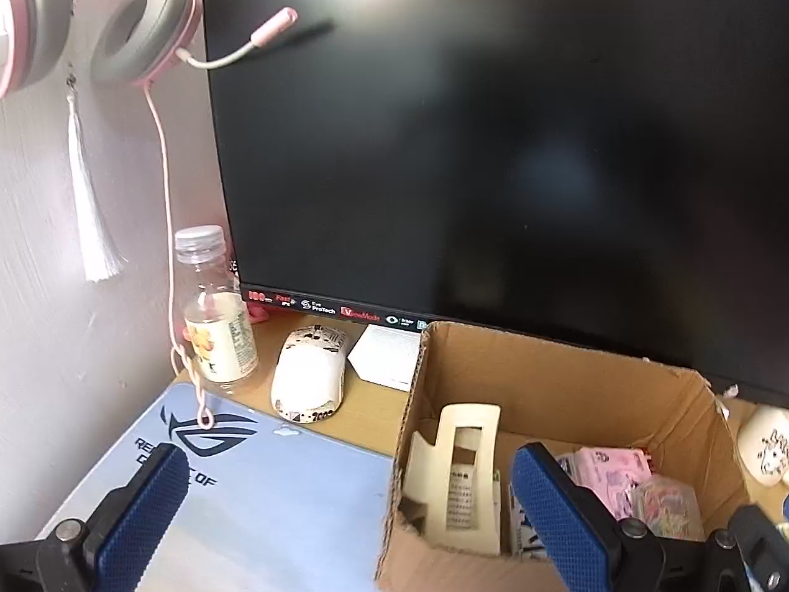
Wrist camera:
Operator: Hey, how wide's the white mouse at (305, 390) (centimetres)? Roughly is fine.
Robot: It's about 6 cm across.
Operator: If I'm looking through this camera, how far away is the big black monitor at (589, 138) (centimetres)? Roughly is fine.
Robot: Its depth is about 15 cm.
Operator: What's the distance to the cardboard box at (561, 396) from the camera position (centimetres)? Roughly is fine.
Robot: 26 cm or so.
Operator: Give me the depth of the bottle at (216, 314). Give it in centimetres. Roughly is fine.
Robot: 30 cm.
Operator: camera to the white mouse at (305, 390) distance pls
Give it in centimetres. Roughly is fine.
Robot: Maybe 32 cm.
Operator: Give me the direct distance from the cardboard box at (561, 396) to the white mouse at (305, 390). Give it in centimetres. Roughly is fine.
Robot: Looks like 21 cm.
